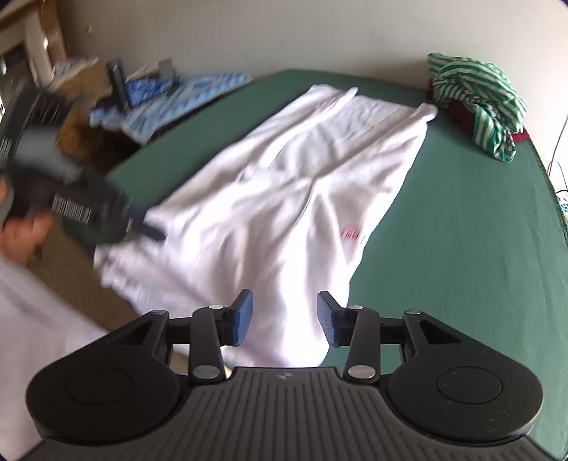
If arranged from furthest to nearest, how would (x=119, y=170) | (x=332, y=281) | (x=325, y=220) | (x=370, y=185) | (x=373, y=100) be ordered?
(x=373, y=100) → (x=119, y=170) → (x=370, y=185) → (x=325, y=220) → (x=332, y=281)

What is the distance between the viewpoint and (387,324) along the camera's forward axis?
0.080m

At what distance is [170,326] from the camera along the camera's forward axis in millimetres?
79

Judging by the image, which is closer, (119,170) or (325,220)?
(325,220)

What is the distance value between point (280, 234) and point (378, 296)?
4.28 inches

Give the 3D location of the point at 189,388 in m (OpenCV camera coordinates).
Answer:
(-0.023, 0.037, 0.051)

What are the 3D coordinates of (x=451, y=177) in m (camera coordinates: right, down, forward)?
(0.238, -0.077, 0.320)

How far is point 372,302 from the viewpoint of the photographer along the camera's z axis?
213mm

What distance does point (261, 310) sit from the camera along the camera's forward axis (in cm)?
19.6

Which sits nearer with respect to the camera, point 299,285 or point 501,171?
point 299,285

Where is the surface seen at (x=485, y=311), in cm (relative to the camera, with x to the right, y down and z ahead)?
(18.8, 7.6, 18.7)

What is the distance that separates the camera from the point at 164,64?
2.354 feet

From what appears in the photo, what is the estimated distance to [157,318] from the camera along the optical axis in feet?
0.254

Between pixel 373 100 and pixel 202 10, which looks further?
pixel 202 10

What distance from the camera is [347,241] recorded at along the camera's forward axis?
0.249 meters

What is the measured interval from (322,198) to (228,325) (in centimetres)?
23.6

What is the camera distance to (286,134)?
0.397m

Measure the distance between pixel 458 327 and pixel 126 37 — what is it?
5.523ft

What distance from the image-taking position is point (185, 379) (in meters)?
0.054

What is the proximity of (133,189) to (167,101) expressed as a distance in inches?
18.83

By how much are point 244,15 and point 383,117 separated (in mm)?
657

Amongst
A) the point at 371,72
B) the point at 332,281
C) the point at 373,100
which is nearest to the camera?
the point at 332,281

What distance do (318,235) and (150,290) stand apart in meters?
0.169
